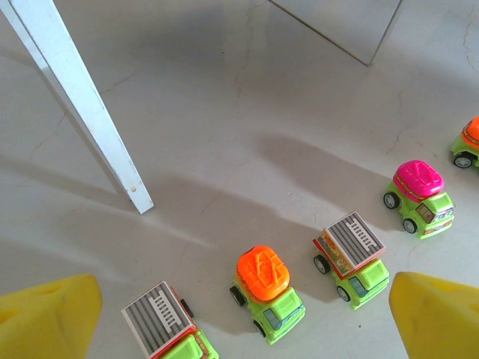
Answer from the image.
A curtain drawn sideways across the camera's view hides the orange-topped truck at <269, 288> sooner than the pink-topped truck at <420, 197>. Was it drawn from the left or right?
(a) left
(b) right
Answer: a
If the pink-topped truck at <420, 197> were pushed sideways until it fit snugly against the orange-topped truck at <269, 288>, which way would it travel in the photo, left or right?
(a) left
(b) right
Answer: a
